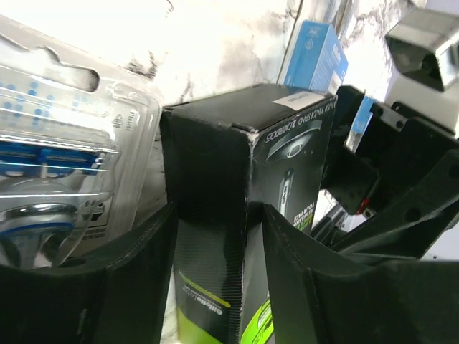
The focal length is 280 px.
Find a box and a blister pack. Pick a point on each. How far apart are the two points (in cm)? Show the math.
Box: pixel (244, 148), depth ≈ 11.0 cm
Blister pack: pixel (80, 116), depth ≈ 10.3 cm
Gap across the image ≈ 6.2 cm
Depth gap = 11.0 − 10.3 = 0.7 cm
Distance = √(gap across the image² + depth gap²) = √(6.2² + 0.7²) = 6.2 cm
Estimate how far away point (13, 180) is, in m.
0.09
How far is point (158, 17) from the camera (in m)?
0.12
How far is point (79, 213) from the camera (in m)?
0.12
